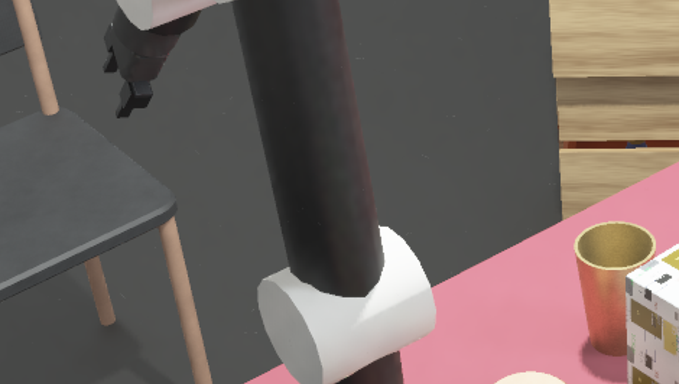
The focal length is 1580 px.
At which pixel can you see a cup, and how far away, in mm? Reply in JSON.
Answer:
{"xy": [610, 283], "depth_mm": 1407}

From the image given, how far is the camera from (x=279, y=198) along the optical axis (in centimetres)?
122.0

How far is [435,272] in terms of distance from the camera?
2974mm

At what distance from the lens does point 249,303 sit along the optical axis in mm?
2966

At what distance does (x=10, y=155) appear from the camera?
2617 mm

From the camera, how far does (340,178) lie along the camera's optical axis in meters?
1.195

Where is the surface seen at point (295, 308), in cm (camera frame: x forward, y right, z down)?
(123.8, -3.4, 9.1)

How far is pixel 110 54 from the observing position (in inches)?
62.46

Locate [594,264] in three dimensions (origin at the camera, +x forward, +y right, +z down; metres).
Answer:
(1.405, 0.228, 0.065)

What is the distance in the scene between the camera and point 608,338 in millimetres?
1453

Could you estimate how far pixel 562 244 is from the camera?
1620 millimetres
